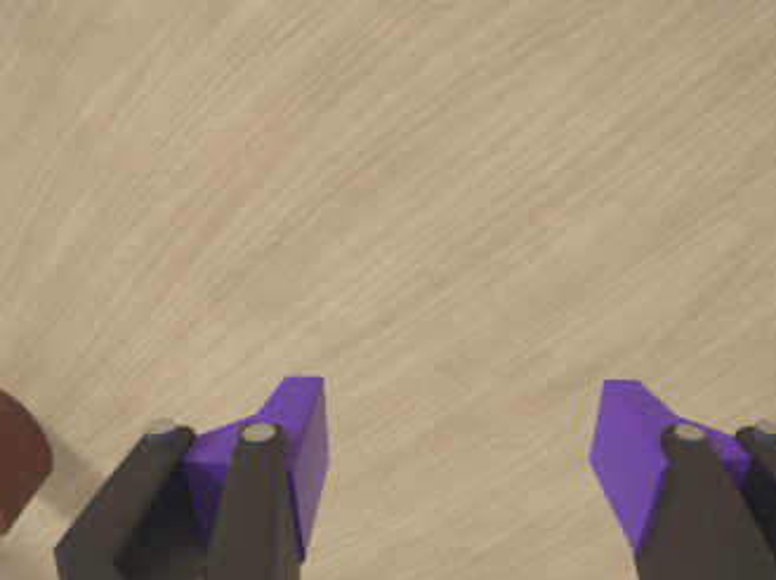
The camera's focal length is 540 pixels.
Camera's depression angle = 65 deg
